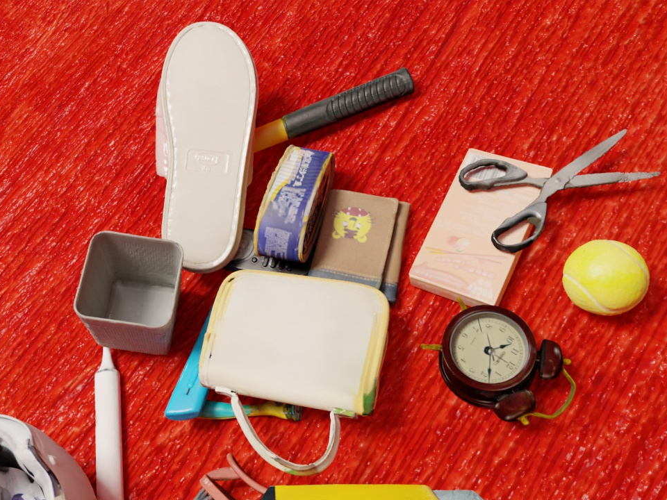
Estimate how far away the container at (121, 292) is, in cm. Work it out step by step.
Opposite edges: (136, 235), (118, 349)
Actual size parallel to the image plane ≈ 11.6 cm
Apparent size = sqrt((136 - 118)^2 + (349 - 235)^2) = 115 px
Focal length ≈ 640 px
Distance = focal length * actual size / apparent size = 640 * 11.6 / 115 = 64.6 cm
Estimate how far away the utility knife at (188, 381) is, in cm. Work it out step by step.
Opposite edges: (209, 312), (164, 415)
Actual size parallel to the image plane ≈ 11.3 cm
Apparent size = sqrt((209 - 164)^2 + (415 - 312)^2) = 112 px
Distance = focal length * actual size / apparent size = 640 * 11.3 / 112 = 64.6 cm
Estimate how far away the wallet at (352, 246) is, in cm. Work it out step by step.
Opposite edges: (378, 196), (353, 282)
Actual size parallel to the image plane ≈ 9.1 cm
Apparent size = sqrt((378 - 353)^2 + (282 - 196)^2) = 90 px
Distance = focal length * actual size / apparent size = 640 * 9.1 / 90 = 64.7 cm
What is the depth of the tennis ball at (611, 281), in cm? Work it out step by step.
Opposite edges: (562, 276), (650, 276)
Actual size parallel to the image plane ≈ 7.5 cm
Apparent size = 650 - 562 = 88 px
Distance = focal length * actual size / apparent size = 640 * 7.5 / 88 = 54.5 cm
